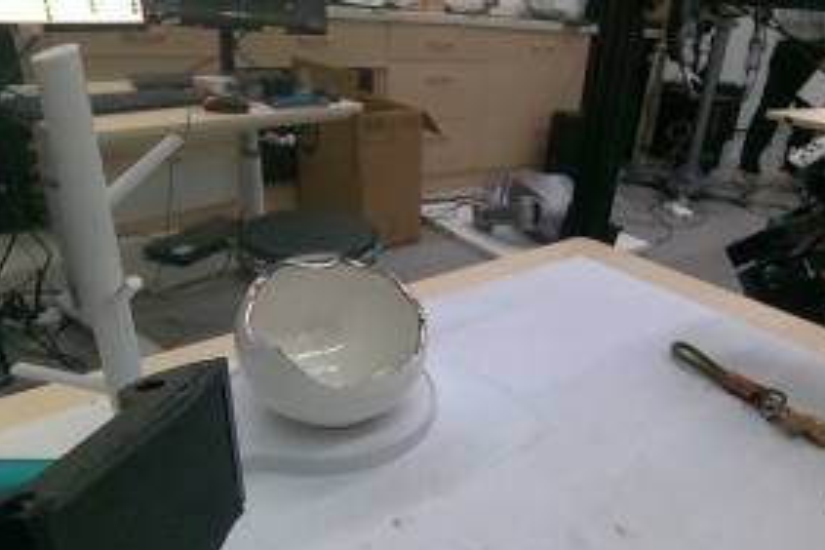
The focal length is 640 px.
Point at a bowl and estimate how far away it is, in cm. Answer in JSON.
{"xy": [332, 317], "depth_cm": 50.1}
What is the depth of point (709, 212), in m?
3.48
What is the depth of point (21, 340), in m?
1.77
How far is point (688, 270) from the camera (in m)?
2.70
